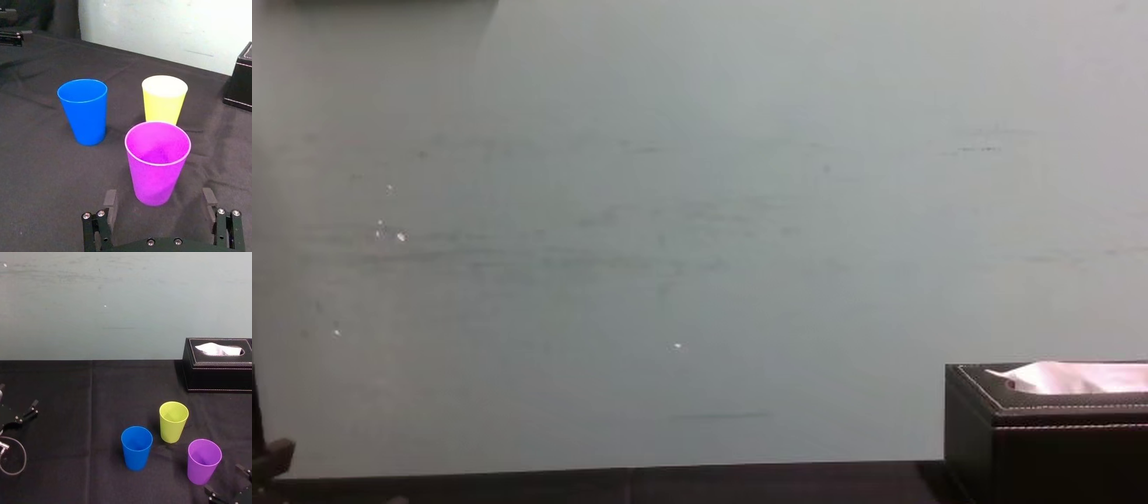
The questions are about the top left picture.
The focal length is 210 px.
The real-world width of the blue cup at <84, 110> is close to 0.053 m.
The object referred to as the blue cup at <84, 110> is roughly 0.095 m long.
